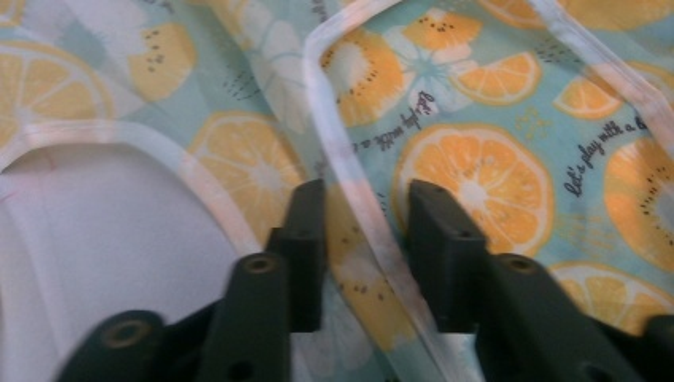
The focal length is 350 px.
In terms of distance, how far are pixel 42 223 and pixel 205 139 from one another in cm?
6.5

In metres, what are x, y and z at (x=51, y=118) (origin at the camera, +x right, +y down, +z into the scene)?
(-0.097, -0.025, 0.117)

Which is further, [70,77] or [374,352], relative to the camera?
[70,77]

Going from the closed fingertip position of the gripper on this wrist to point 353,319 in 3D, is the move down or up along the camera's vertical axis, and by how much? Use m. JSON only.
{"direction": "down", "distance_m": 0.027}

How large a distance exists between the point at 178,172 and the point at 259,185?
30 mm

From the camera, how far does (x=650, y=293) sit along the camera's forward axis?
10.8 cm

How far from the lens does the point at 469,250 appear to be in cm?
7.3

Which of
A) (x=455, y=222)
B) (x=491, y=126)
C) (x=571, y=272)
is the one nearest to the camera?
(x=455, y=222)

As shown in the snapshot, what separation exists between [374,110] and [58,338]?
0.416 ft

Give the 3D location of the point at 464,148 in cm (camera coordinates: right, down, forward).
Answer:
(4.7, -1.5, 12.5)

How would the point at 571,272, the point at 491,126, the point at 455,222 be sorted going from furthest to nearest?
the point at 491,126, the point at 571,272, the point at 455,222

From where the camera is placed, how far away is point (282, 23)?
0.379ft

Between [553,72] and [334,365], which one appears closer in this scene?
[334,365]

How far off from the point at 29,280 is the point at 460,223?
0.13 meters

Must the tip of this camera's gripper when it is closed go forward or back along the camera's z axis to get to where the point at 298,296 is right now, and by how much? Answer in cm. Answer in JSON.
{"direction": "back", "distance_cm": 3.5}

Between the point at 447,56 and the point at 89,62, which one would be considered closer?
the point at 89,62

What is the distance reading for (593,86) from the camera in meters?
0.13

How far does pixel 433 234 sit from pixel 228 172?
65 millimetres

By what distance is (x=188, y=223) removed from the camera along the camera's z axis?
117 millimetres

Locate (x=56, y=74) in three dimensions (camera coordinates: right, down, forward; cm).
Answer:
(-9.1, -3.8, 11.2)

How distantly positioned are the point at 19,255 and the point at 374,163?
11.9cm

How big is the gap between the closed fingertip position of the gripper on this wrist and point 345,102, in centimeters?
3.7

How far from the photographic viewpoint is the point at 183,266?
11.1cm

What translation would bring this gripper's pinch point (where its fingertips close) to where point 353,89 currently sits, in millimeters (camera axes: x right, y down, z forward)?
(-3, -43, 11)

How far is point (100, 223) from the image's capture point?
0.12m

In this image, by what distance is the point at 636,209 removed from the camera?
11.7cm

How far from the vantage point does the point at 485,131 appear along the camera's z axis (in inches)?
4.97
